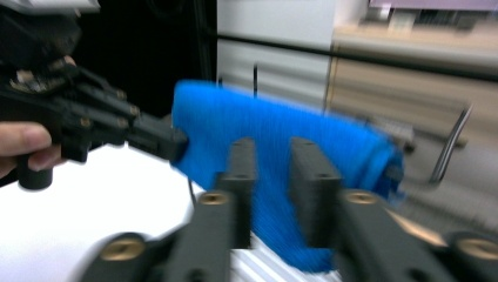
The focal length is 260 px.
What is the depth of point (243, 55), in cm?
172.4
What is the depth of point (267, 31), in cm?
150.5
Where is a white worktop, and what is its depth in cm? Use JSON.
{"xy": [88, 216], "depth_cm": 44.4}
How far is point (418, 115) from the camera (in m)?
1.206
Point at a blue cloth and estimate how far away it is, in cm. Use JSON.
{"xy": [282, 141], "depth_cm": 14.5}
